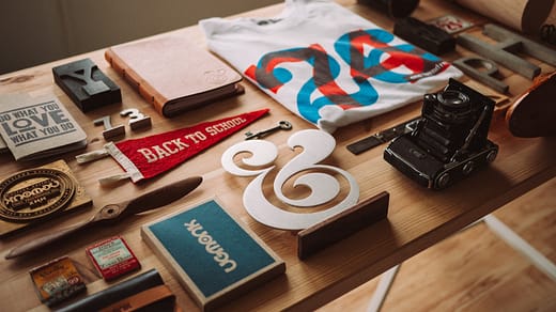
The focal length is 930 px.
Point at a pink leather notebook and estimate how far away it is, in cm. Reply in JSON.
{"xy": [173, 73], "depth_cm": 140.9}
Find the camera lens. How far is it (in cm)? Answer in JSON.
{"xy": [451, 107], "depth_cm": 120.0}
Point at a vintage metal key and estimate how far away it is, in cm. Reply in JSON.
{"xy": [267, 131], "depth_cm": 133.1}
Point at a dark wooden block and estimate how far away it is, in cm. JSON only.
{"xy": [342, 224], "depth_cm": 113.1}
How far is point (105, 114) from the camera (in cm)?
135.6
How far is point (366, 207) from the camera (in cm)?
114.3
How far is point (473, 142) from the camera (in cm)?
123.7
